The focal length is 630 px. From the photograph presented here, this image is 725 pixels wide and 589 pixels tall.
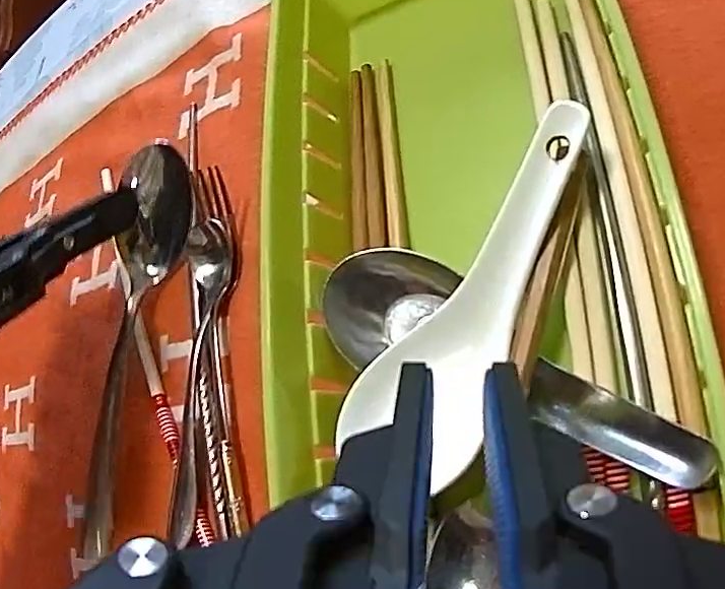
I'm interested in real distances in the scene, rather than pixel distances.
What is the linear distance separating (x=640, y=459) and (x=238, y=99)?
0.244m

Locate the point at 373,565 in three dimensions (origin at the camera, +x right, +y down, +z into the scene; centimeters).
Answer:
(0.0, 3.6, 7.8)

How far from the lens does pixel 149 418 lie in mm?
271

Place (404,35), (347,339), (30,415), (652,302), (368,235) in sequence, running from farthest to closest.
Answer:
(30,415), (404,35), (368,235), (347,339), (652,302)

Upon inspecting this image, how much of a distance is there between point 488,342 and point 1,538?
357mm

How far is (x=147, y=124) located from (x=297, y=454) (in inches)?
9.34

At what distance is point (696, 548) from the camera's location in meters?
0.073

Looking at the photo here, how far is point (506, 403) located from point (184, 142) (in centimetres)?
25.1

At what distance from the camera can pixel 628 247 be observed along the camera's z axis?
16.3 cm

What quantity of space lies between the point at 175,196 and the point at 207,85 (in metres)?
0.079

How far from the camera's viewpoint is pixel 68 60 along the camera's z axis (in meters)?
0.449

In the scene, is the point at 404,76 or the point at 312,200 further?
the point at 404,76

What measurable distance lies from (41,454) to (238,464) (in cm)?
16.9

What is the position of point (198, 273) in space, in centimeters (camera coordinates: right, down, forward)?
(-7.0, -0.8, 25.9)

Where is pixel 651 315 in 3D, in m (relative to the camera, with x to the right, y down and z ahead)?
(0.077, 0.007, 0.155)

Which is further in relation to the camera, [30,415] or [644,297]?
[30,415]

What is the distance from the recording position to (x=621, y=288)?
0.531 feet

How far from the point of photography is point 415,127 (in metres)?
0.222

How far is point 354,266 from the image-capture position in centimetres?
19.1

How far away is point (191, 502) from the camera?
239 mm

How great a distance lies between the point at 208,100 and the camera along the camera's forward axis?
303 mm

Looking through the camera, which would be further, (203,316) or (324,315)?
(203,316)

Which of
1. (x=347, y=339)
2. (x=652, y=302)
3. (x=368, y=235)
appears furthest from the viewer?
(x=368, y=235)
